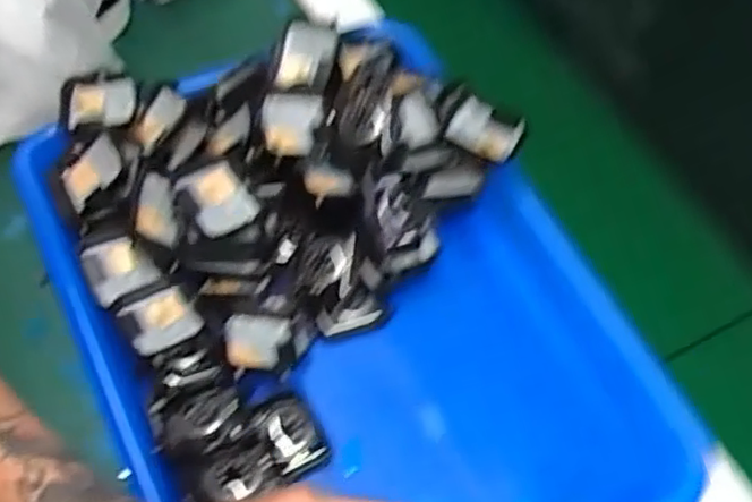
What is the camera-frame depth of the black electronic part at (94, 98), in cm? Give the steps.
Edges: (60, 101), (138, 101)
Physical size across the view ≈ 4.4 cm
Apparent size = 138 - 60 = 78 px
Focal length ≈ 740 px
Depth = focal length * physical size / apparent size = 740 * 4.4 / 78 = 41.7 cm
